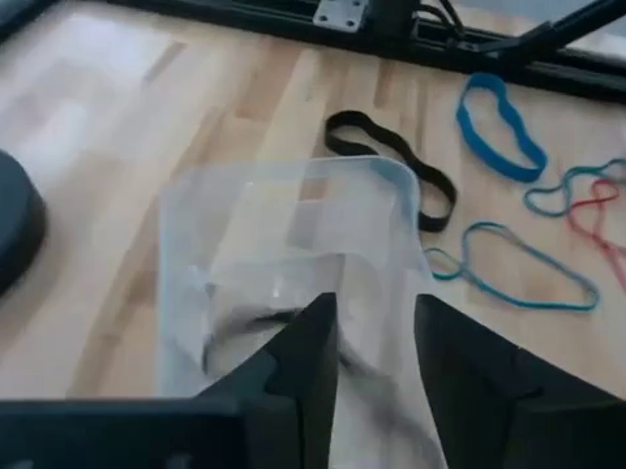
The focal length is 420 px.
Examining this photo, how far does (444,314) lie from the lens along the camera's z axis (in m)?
0.09

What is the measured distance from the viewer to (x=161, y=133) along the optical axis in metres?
0.36

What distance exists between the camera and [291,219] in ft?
1.04

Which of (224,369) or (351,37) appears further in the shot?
(351,37)

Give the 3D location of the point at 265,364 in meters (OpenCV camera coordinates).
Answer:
(-0.008, 0.021, 0.068)

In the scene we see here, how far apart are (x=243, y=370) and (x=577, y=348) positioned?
277 mm

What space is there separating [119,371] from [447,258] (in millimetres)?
224

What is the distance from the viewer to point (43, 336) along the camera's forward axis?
250 millimetres

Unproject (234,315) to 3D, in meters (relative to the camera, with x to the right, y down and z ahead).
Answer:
(-0.048, 0.050, 0.264)

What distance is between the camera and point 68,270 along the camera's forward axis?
10.95 inches

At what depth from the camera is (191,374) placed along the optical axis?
0.789ft

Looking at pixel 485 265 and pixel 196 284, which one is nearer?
pixel 196 284

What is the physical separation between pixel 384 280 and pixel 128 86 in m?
0.30

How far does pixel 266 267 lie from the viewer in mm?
288

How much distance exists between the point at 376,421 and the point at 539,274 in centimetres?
16.9

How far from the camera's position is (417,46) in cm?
45.3

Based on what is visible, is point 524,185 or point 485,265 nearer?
point 485,265

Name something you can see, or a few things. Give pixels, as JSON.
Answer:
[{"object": "black rubber band", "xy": [261, 323]}]
